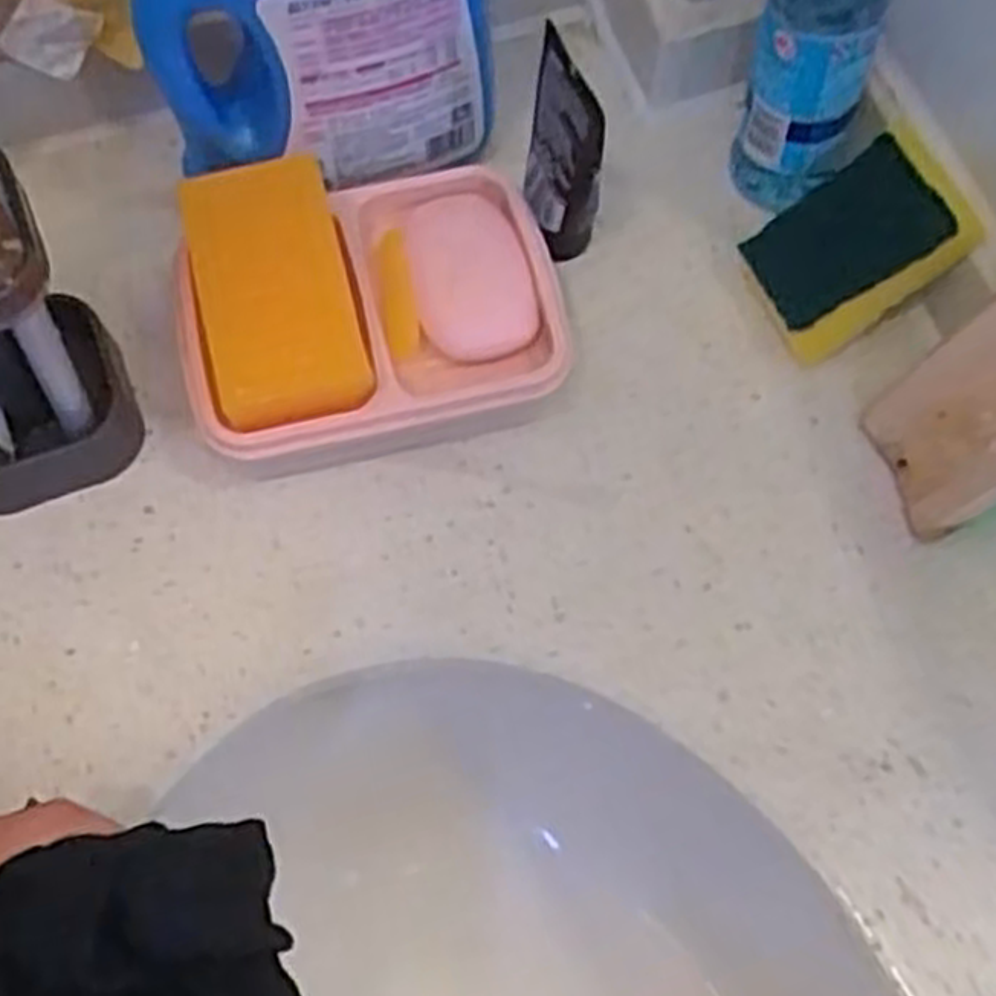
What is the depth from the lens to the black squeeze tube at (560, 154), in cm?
48.7
